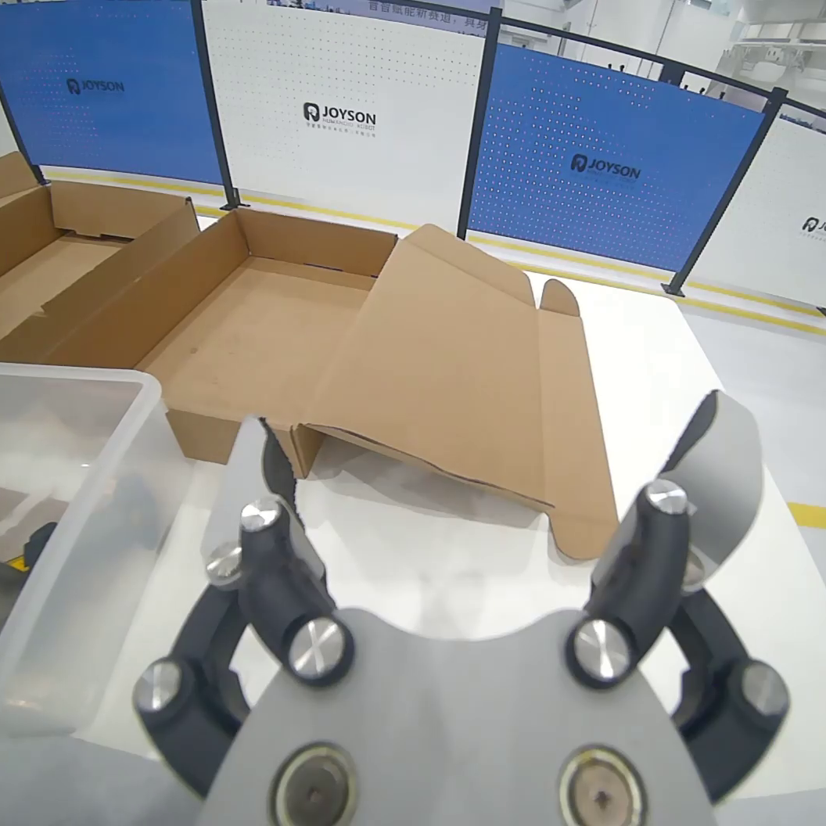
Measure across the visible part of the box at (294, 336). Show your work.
Actual size ≈ 47.8 cm
Endpoints: (122, 291), (598, 416)
Size in pixels = √((598 − 122)² + (416 − 291)²) = 492 px
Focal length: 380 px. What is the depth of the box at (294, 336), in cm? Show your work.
Depth = focal length × actual size ÷ size in pixels = 380 × 47.8 ÷ 492 = 36.9 cm
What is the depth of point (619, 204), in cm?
215.7
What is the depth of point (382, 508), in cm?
29.2
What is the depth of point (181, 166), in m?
2.241
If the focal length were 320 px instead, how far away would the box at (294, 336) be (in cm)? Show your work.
Depth = focal length × actual size ÷ size in pixels = 320 × 47.8 ÷ 492 = 31.1 cm
